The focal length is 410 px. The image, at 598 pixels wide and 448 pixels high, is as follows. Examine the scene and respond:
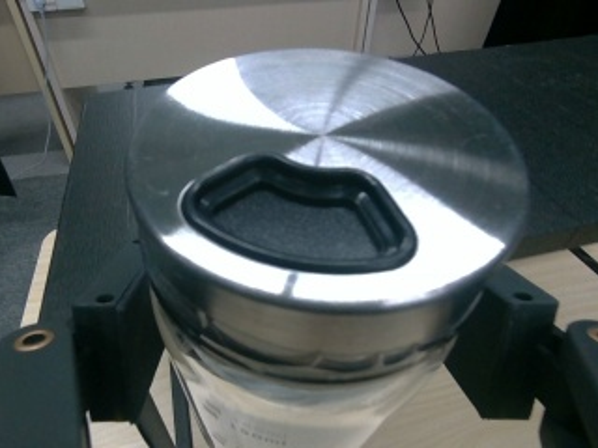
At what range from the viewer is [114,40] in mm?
1283

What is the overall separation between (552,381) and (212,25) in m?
1.471

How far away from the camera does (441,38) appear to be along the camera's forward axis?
1563 mm

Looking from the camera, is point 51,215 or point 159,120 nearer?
point 159,120

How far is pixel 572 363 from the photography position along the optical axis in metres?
0.066

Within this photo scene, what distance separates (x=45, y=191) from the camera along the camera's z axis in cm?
139.2

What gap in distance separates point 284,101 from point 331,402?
54 millimetres

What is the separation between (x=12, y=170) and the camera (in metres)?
1.494

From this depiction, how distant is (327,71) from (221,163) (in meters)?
0.035

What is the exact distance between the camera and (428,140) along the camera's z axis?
73mm

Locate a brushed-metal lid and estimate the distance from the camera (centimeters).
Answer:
(327,176), 6.6 centimeters

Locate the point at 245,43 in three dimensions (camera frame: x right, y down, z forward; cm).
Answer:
(-18.7, -62.7, 139.7)

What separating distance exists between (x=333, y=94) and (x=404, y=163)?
0.022 meters

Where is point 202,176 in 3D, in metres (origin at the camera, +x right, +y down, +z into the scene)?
(-0.015, -0.007, 0.063)

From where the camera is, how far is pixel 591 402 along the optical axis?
0.059m

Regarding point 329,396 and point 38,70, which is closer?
point 329,396

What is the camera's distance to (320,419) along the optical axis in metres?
0.071

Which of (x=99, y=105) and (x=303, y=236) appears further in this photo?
(x=99, y=105)
